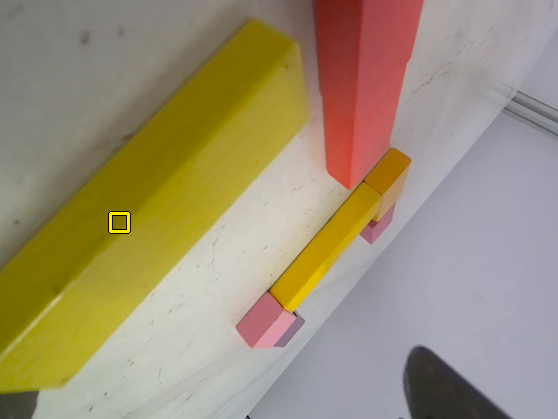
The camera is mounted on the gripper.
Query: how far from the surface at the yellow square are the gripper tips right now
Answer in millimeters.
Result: 51 mm.
